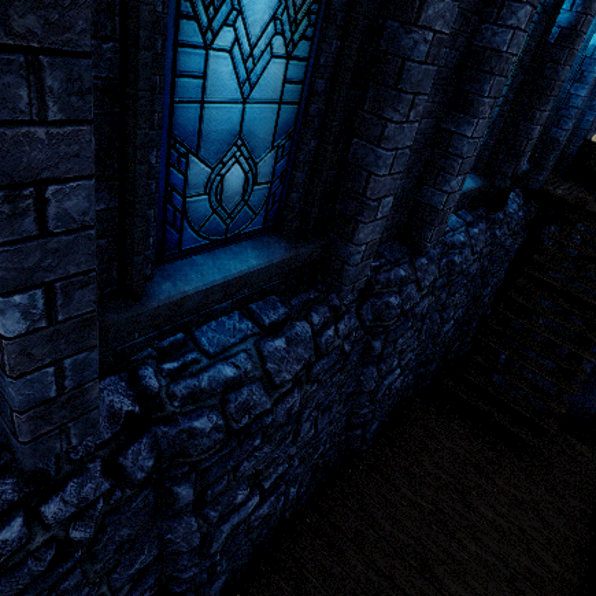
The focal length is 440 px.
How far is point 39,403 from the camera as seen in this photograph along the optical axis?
7.78ft

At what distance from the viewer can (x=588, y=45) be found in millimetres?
8504

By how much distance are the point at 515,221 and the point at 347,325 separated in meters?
6.12

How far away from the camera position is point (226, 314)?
3972 mm

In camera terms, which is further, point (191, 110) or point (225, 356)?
point (225, 356)

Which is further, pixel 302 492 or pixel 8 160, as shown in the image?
pixel 302 492

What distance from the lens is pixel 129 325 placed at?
2.92m

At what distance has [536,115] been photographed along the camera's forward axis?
7.06 m

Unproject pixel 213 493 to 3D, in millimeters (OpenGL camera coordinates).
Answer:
(-718, -1657, -3951)

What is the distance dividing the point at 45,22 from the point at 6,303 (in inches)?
44.9

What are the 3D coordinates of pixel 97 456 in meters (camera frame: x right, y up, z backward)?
(-1.31, -1.03, -3.05)

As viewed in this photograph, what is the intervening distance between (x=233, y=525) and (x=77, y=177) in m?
3.73

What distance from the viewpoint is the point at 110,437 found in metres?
3.12

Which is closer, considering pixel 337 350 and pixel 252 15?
pixel 252 15

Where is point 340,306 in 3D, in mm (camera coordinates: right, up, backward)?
(487, -74, -4941)

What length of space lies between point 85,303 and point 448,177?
15.2 feet

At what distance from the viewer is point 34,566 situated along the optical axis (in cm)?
282

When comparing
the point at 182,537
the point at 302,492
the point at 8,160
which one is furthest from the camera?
the point at 302,492

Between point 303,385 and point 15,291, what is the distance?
3.06 meters

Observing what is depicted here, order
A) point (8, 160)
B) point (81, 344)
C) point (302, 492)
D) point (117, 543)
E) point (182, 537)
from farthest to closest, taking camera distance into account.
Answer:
point (302, 492) > point (182, 537) > point (117, 543) > point (81, 344) > point (8, 160)

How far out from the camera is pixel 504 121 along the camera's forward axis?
275 inches

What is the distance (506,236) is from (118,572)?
27.4ft

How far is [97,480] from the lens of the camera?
120 inches
